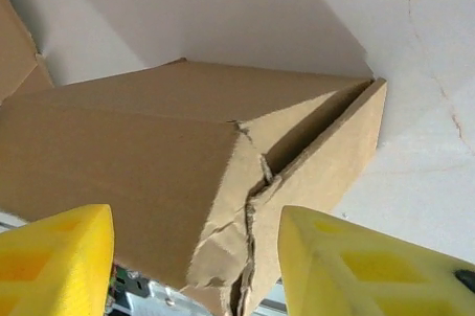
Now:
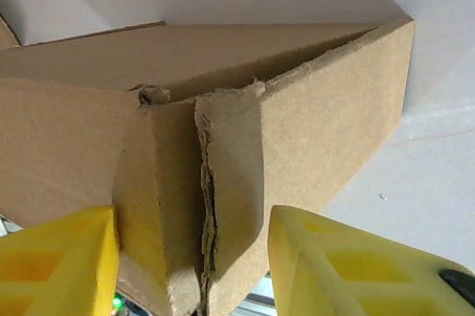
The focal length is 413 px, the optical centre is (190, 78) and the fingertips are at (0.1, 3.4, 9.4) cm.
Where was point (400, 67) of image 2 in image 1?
[375, 117]
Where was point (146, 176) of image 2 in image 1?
[209, 187]
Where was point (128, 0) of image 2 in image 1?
[151, 32]
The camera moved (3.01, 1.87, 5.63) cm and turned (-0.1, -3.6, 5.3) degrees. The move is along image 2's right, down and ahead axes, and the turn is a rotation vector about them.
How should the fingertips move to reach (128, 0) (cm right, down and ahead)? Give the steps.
In image 1: (151, 32)
Lens distortion: small
Corrected for the turn = (151, 32) rotated by (0.1, 3.6, -5.3) degrees = (173, 34)
Shift in x = 173 − 128 = 45 px
Pixels from centre = 173 − 190 = -17 px
Depth = (focal length × move right − pixels from centre × move ahead) ÷ shift = (413 × 3.01 − (-17) × 5.63) ÷ 45 = (1243.13 − (-95.71)) ÷ 45 = 1338.84 ÷ 45 = 29.8 cm
Right of the camera = (x − centre x) × depth ÷ focal length = (128 − 190) × 29.8 ÷ 413 = -4.5 cm
Down from the camera = (y − centre y) × depth ÷ focal length = (0 − 78) × 29.8 ÷ 413 = -5.6 cm
From the fingertips = (right, down, depth) − fingertips = (-4.5, -5.6, 29.8) − (0.1, 3.4, 9.4) = (-4.6, -9.0, 20.4) cm
Would closing now pinch that exact spot? no
